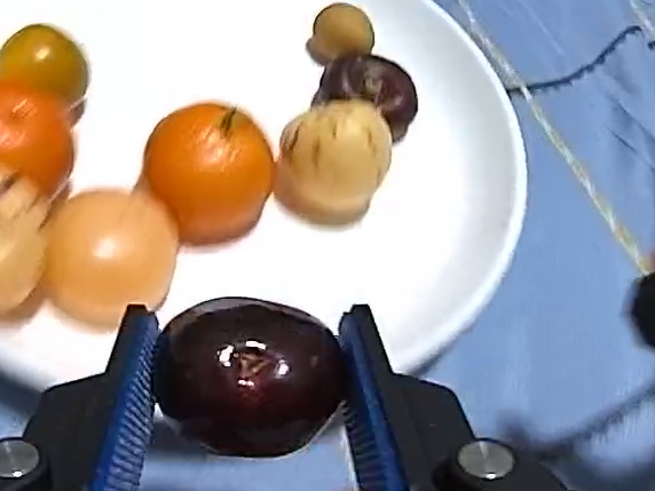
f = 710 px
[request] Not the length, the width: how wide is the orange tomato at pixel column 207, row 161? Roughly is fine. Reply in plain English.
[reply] Measured across, the orange tomato at pixel column 207, row 161 comes to 4 centimeters.
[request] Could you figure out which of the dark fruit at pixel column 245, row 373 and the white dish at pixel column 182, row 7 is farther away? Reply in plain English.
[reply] Of the dark fruit at pixel column 245, row 373 and the white dish at pixel column 182, row 7, the more distant from the viewpoint is the white dish.
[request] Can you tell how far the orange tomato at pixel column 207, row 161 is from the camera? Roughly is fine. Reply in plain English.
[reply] In this image, the depth of the orange tomato at pixel column 207, row 161 is roughly 23 centimeters.
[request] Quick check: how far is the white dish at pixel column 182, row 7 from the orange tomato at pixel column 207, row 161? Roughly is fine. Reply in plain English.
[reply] In the real scene, the white dish at pixel column 182, row 7 and the orange tomato at pixel column 207, row 161 are separated by 13 centimeters, point to point.
